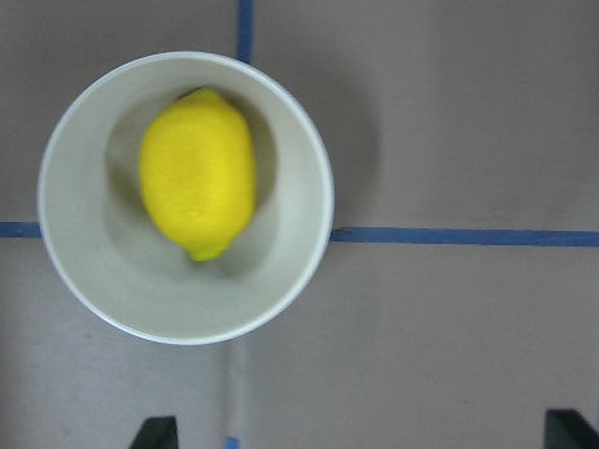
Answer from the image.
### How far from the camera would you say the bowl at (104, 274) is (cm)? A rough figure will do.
34 cm

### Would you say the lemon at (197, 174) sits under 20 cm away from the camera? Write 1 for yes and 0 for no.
0

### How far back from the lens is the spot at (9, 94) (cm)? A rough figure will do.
38 cm

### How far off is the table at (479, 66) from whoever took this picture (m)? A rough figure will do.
0.37 m

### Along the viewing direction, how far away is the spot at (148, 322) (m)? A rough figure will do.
0.34 m

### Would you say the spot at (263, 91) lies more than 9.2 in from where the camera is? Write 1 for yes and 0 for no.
1

